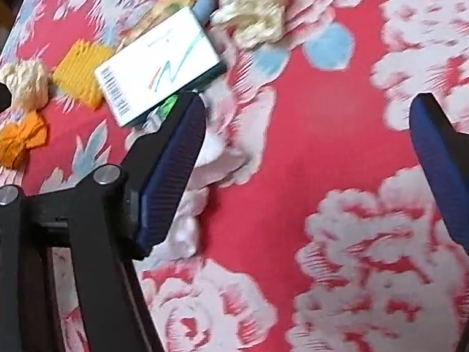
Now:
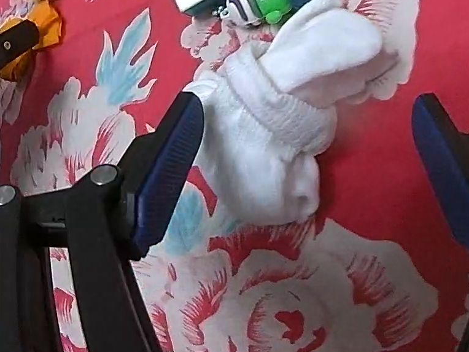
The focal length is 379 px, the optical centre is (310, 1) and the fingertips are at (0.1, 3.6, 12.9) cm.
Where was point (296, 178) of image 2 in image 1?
[178, 231]
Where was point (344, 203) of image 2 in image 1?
[217, 249]
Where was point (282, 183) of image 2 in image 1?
[170, 233]
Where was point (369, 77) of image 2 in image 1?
[228, 169]
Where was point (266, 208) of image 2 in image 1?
[164, 248]
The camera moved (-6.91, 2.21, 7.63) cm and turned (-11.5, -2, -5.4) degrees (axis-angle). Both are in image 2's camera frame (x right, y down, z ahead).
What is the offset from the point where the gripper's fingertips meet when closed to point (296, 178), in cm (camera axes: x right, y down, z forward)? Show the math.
Match in image 1: (178, 231)
Lens distortion: too large to triangulate
Estimated depth ≈ 11.5 cm
Right of the camera ≈ -0.5 cm
Down from the camera ≈ 5.8 cm
Offset = (right, down, depth) − fingertips = (-0.5, 5.8, 11.5) − (0.1, 3.6, 12.9) = (-0.6, 2.2, -1.4) cm
If I closed now, would that point be between the fingertips? maybe
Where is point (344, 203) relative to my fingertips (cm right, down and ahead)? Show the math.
Match in image 1: (217, 249)
Lens distortion: too large to triangulate
Estimated depth ≈ 12.4 cm
Right of the camera ≈ 1.2 cm
Down from the camera ≈ 7.4 cm
Offset = (right, down, depth) − fingertips = (1.2, 7.4, 12.4) − (0.1, 3.6, 12.9) = (1.1, 3.8, -0.5) cm
If I closed now, would that point be between the fingertips? no
